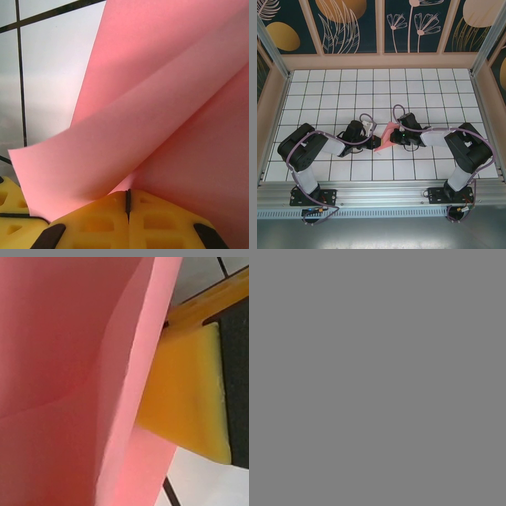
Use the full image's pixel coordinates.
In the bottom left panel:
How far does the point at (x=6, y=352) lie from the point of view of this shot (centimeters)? 10.7
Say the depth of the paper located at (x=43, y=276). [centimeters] 12.0
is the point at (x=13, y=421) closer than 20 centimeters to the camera Yes.
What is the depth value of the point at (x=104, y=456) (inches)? 3.7
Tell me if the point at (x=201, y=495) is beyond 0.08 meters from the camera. Yes.
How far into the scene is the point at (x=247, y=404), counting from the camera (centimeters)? 10.4
